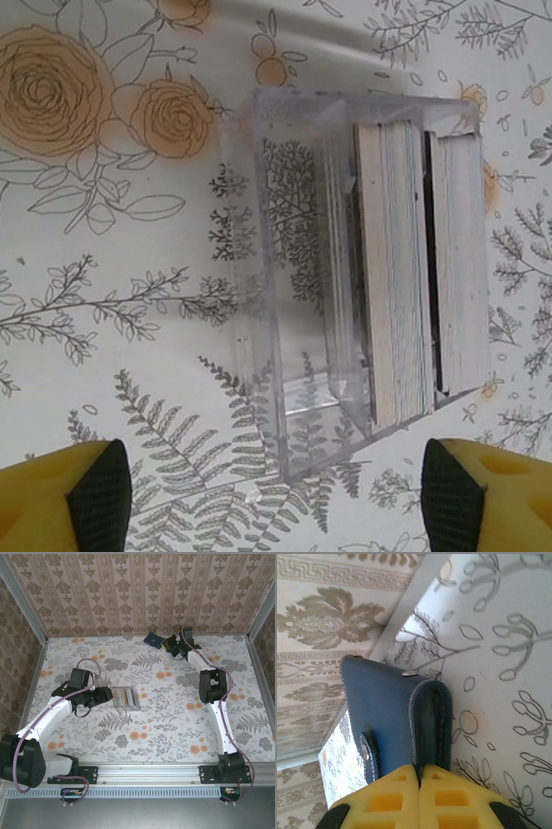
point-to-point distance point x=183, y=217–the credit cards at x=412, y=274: 3 in
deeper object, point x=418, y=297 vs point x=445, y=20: point x=445, y=20
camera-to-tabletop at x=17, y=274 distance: 7 in
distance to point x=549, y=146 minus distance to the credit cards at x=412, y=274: 5 in
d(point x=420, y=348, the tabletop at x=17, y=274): 5 in
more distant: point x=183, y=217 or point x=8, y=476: point x=183, y=217
